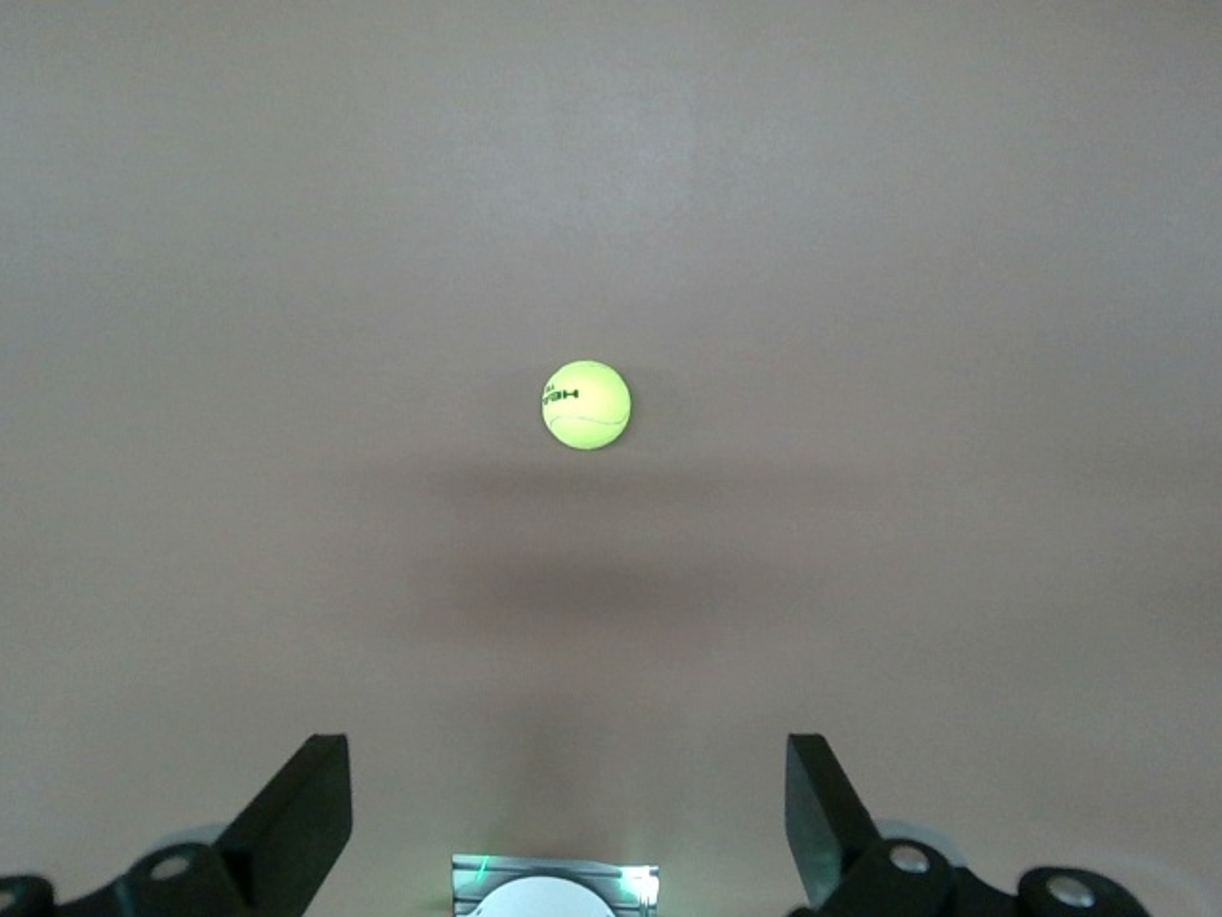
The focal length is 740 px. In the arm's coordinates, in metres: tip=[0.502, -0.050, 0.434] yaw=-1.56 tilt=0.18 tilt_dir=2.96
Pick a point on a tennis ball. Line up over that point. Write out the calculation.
Tennis ball: pixel (587, 402)
Where the gripper would land: (620, 412)
Gap right in the image ≈ -0.023 m
Gap up in the image ≈ 0.009 m
Image right, in the arm's axes = (cos(yaw), sin(yaw)) = (cos(-1.56), sin(-1.56)) = (0.011, -1.000)
Image up, in the arm's axes = (-sin(yaw), cos(yaw)) = (1.000, 0.011)
Move = gap right × image right + gap up × image up = -0.023 × (0.011, -1.000) + 0.009 × (1.000, 0.011) = (0.009, 0.023) m
New position = tip + move = (0.502, -0.050) + (0.009, 0.023) = (0.511, -0.027) m
Distance to move = √(0.009² + 0.023²) = 0.025 m
Lined up to begin with (within 0.02 m)? 0.025 ≥ 0.02, so no
